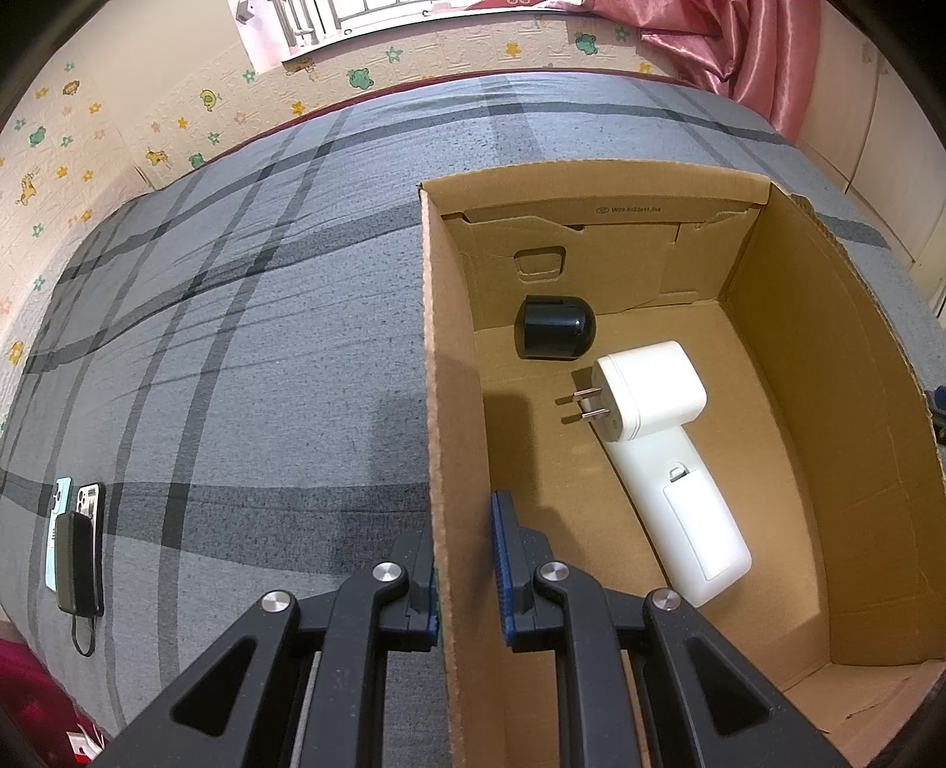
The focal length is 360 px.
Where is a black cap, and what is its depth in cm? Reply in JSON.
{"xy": [553, 336], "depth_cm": 20.2}
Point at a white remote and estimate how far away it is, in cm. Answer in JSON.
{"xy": [692, 519], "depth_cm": 14.6}
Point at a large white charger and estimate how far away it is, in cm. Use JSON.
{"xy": [651, 389], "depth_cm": 15.8}
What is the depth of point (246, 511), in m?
0.206
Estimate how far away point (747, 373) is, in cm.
19.7
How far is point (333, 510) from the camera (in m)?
0.200
